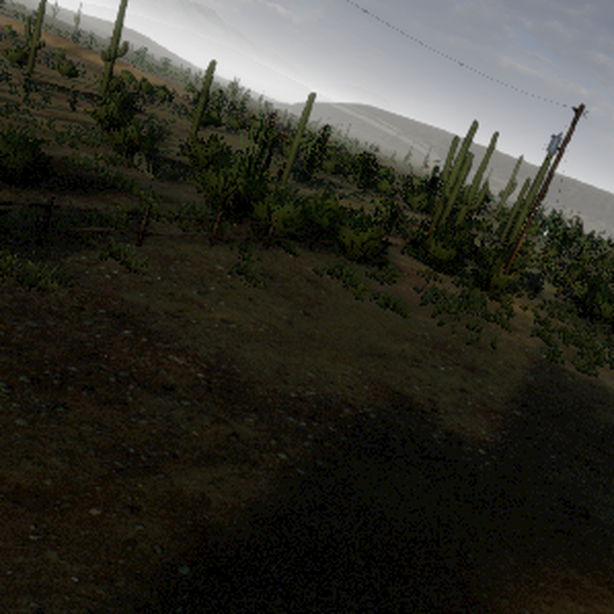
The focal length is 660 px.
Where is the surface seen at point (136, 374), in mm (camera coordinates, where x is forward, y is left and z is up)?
(9096, 2270, -944)

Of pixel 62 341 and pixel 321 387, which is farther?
pixel 321 387

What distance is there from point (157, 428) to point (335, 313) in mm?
8724

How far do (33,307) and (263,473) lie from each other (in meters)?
5.05

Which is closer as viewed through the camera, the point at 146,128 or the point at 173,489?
the point at 173,489

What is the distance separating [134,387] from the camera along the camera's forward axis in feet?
28.6

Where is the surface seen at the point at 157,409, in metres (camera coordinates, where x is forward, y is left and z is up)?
(8.19, 1.80, -1.28)

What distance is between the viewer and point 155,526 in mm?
6002

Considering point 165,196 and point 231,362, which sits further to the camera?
point 165,196

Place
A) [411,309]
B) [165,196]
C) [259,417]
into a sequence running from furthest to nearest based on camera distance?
[165,196] > [411,309] > [259,417]

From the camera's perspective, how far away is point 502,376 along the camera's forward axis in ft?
52.5

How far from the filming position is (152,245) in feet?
51.8

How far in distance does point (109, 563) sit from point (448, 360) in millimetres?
11560

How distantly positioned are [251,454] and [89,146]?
25370 mm

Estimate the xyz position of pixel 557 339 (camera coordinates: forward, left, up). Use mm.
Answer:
(23655, -9360, -1252)

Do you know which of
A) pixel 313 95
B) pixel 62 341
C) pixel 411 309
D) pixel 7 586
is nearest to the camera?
pixel 7 586

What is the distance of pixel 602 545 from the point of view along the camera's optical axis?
343 inches

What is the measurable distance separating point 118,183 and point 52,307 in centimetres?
1229

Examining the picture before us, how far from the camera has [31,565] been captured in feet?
16.9

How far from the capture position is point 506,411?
13261mm

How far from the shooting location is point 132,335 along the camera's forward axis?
10.4 m

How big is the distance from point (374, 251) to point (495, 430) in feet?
37.4

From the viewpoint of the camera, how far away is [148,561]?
5573 mm
